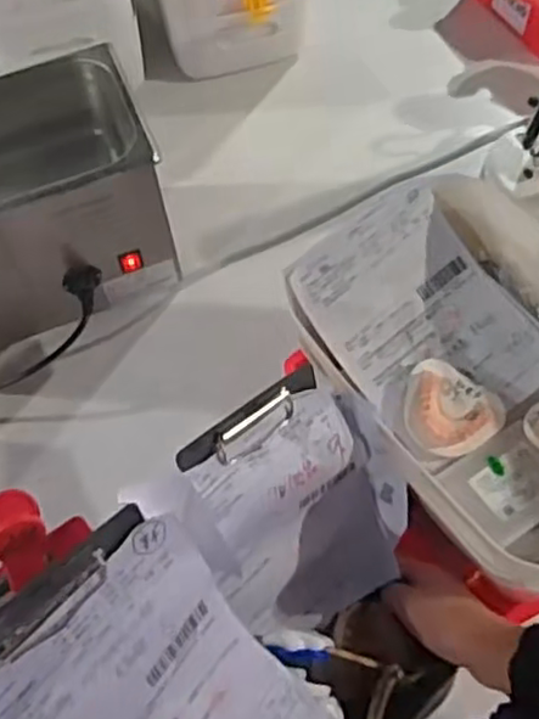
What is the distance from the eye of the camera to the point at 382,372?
2.197 feet

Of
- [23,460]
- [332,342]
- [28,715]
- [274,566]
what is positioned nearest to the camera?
[28,715]

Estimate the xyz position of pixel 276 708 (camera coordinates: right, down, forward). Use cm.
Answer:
(0.4, 20.6, 49.9)

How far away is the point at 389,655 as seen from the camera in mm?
617

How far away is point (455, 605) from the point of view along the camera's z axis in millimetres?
574

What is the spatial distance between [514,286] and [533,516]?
0.196 metres

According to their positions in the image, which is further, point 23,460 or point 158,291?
point 158,291

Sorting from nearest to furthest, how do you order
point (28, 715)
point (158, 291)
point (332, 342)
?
point (28, 715), point (332, 342), point (158, 291)

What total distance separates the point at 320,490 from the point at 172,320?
36.2 cm

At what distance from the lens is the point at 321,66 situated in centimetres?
109.1

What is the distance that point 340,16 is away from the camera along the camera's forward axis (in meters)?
1.116

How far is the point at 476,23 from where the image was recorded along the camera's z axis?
3.747 ft

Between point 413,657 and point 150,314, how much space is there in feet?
1.507

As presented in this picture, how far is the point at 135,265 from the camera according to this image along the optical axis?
823mm

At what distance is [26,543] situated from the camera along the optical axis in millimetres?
465

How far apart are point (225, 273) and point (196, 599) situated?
0.495 m

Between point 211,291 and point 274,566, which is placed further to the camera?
point 211,291

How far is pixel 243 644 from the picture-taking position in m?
0.500

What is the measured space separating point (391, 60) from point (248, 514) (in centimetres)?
78.9

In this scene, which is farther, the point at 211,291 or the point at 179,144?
the point at 179,144

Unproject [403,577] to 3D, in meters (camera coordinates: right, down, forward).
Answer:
(0.104, 0.164, 0.630)

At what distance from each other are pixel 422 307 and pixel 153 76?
0.608 meters

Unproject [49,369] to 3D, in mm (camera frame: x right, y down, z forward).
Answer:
(-245, 6, 864)
